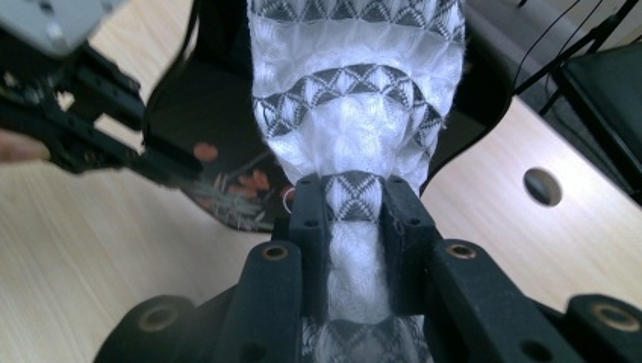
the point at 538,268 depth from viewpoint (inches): 13.7
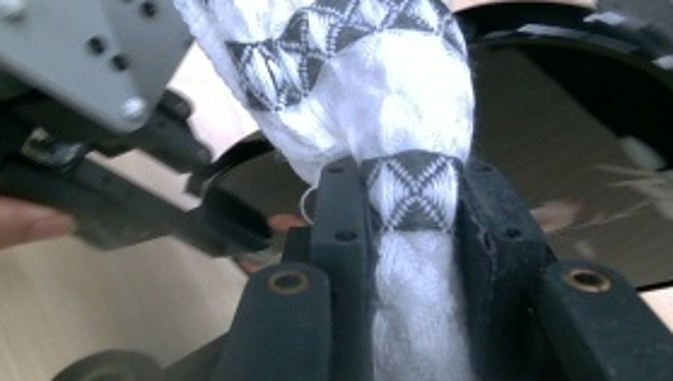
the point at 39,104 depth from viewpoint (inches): 6.2
